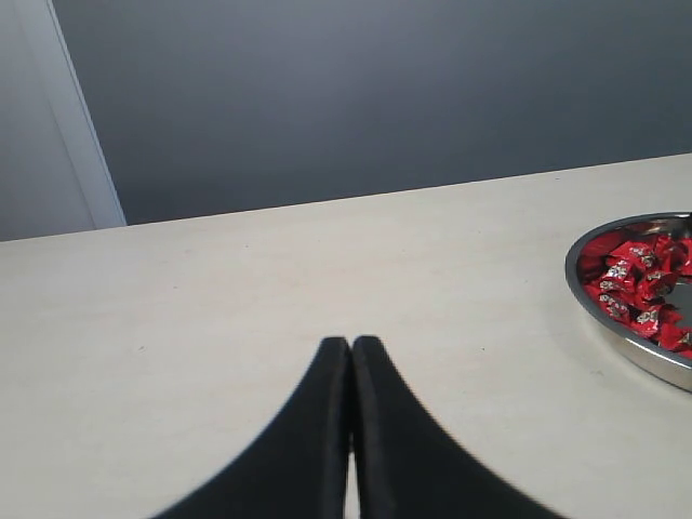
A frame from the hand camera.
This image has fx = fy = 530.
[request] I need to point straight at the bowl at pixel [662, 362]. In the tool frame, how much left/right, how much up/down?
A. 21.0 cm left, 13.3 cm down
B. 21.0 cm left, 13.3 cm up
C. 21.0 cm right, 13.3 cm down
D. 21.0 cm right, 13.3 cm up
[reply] C
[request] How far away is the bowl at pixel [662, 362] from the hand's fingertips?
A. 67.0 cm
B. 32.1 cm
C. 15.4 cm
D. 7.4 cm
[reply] B
